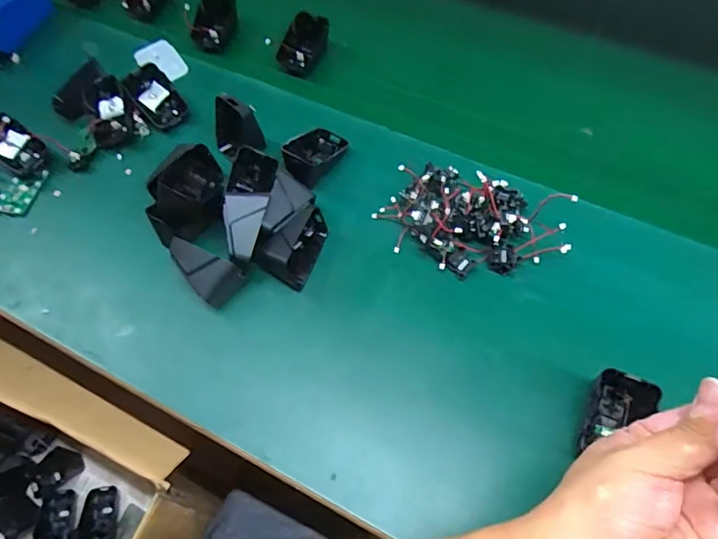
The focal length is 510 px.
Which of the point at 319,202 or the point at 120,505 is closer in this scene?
the point at 319,202

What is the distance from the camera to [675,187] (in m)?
0.53

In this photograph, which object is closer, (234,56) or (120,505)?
(234,56)

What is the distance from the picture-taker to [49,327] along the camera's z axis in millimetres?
444

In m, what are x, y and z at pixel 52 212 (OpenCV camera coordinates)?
(-0.304, -0.056, 0.499)

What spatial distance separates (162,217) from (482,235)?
286 millimetres

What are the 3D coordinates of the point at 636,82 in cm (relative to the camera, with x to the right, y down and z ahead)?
(29.6, -20.0, 55.3)

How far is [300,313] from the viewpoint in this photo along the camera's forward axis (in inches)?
17.95

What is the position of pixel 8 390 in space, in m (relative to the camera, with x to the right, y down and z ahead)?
(-0.367, 0.126, 0.526)

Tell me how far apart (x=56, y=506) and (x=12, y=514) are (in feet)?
0.17

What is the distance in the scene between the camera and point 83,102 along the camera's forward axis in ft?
1.72

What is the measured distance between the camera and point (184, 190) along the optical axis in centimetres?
46.7

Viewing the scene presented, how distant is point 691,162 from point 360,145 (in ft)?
1.09

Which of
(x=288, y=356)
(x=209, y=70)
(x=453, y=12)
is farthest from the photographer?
(x=453, y=12)

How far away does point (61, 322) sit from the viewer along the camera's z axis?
45.0 centimetres

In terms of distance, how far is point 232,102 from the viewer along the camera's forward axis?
0.47 metres

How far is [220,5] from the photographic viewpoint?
0.60m

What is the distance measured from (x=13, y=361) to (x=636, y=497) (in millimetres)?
564

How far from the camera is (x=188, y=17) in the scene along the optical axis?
58.4 centimetres

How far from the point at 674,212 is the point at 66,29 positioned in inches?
28.80

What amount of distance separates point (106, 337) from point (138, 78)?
27.5 centimetres

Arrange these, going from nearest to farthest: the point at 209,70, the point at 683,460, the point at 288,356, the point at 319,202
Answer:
1. the point at 683,460
2. the point at 288,356
3. the point at 319,202
4. the point at 209,70

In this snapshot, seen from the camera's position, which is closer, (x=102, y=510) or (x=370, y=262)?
(x=370, y=262)
